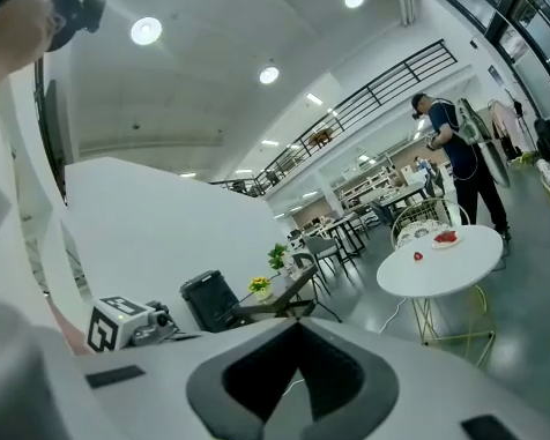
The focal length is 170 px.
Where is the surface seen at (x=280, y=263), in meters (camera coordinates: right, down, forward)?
(0.041, 0.390, 1.528)

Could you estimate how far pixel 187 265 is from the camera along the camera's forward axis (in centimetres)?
247.1

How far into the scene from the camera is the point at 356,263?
8.873 feet

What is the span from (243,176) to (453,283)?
23.187ft

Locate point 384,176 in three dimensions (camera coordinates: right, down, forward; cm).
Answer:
(288.7, -124.5, 411.7)

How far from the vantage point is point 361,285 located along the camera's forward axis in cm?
192.6

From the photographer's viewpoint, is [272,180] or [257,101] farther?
[272,180]

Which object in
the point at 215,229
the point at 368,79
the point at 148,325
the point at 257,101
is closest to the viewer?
the point at 148,325

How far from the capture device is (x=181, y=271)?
2.353m

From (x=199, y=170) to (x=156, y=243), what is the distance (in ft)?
16.209

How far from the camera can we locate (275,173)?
20.782 ft

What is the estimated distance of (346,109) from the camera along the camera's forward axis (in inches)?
169.76

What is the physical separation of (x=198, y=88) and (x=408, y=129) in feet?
19.064

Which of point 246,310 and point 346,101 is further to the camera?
point 346,101

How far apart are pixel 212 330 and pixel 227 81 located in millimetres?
5562

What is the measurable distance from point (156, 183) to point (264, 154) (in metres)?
4.117

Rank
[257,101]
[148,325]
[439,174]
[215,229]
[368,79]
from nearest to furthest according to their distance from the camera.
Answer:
1. [148,325]
2. [439,174]
3. [215,229]
4. [368,79]
5. [257,101]

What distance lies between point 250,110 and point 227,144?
61.21 inches

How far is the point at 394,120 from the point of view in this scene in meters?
3.681

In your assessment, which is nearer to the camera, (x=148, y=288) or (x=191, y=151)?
(x=148, y=288)

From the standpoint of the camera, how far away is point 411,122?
366.2 cm

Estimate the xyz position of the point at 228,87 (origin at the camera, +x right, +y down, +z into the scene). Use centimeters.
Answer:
(-139.3, -369.3, 432.8)

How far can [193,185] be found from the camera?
3453 mm
